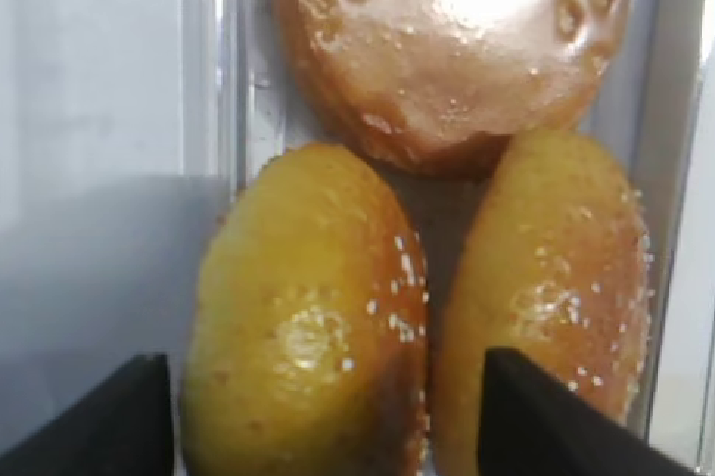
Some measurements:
Estimate the distance between the fingertips and the sesame bun at x=302, y=385. Measure in inches.
0.7 inches
Determine whether the plain brown bun at x=451, y=31 is within 2.2 inches of the end-effector fingertips.
(A) No
(B) Yes
A
